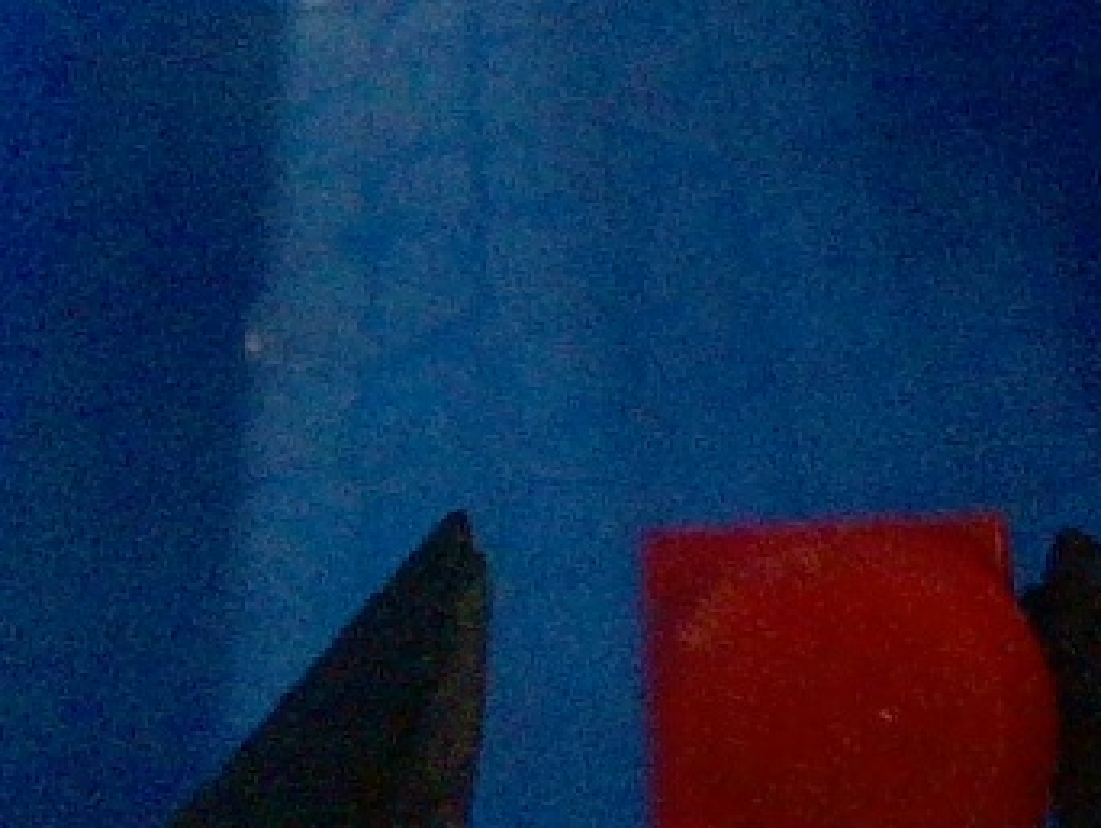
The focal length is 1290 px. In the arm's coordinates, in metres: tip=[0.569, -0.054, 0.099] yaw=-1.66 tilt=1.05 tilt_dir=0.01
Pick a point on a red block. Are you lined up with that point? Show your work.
Red block: pixel (848, 720)
Where the gripper would land if it went straight down: (754, 560)
Gap right in the image ≈ 0.006 m
Gap up in the image ≈ -0.014 m
Image right, in the arm's axes = (cos(yaw), sin(yaw)) = (cos(-1.66), sin(-1.66)) = (-0.089, -0.996)
Image up, in the arm's axes = (-sin(yaw), cos(yaw)) = (0.996, -0.089)
Move = gap right × image right + gap up × image up = 0.006 × (-0.089, -0.996) + (-0.014) × (0.996, -0.089) = (-0.014, -0.005) m
Goal = tip + move = (0.569, -0.054) + (-0.014, -0.005) = (0.555, -0.059) m
Length of the move = √((-0.014)² + (-0.005)²) = 0.015 m
Lined up (within 0.02 m)? 0.015 < 0.02, so yes
